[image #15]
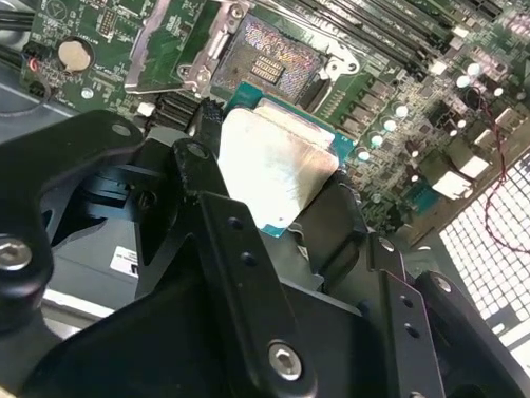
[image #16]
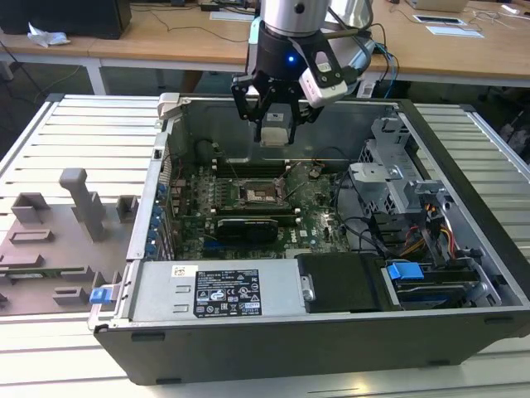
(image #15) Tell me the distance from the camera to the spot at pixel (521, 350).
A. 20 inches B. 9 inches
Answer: B
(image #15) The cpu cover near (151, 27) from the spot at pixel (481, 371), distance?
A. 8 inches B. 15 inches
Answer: A
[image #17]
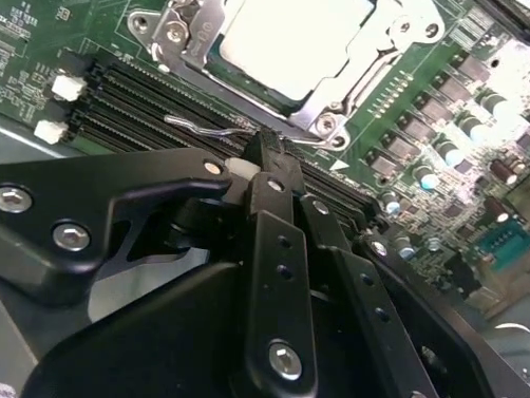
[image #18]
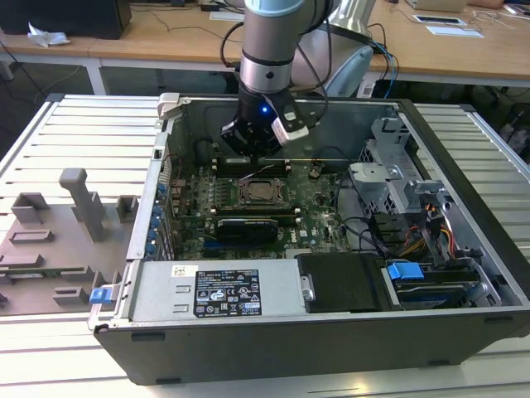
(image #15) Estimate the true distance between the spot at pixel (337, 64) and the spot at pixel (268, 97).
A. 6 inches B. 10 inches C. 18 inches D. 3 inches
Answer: A
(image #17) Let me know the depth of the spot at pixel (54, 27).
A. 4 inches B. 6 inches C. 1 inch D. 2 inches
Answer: B
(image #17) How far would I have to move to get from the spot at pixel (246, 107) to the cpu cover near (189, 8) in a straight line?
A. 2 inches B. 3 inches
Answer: A
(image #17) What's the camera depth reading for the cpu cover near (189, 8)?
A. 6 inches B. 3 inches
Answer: A
